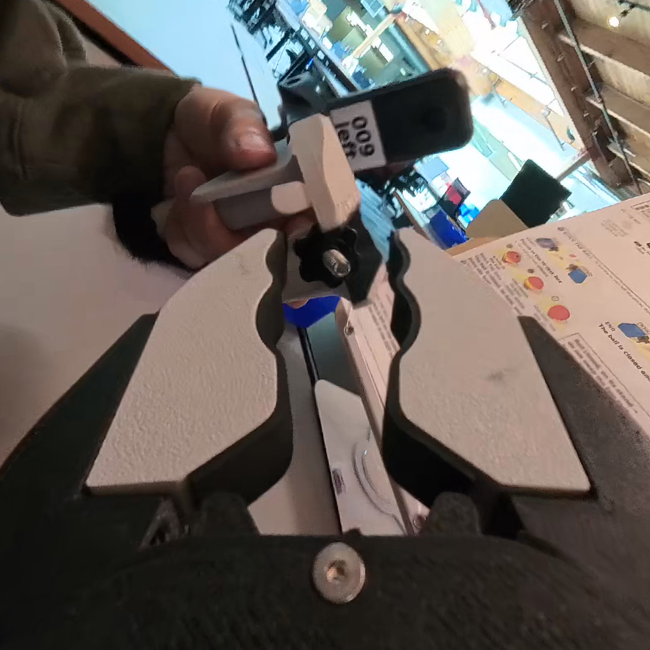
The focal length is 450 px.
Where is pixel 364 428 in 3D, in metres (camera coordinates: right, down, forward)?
(0.051, 0.125, 0.596)

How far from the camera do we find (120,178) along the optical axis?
0.225 m

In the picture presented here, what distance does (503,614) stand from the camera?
51mm

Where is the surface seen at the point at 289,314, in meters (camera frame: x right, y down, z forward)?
(-0.047, -0.021, 0.602)

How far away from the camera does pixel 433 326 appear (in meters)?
0.091

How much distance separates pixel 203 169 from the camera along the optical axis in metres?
0.213

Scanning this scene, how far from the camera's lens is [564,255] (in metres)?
0.484

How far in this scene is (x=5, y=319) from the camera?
318 mm

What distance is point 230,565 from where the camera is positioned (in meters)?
0.055

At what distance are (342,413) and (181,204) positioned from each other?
0.416m

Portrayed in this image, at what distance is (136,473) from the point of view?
6.8 cm

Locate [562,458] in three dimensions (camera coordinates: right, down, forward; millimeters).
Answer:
(35, 19, 69)

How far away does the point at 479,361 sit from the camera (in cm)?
8.4
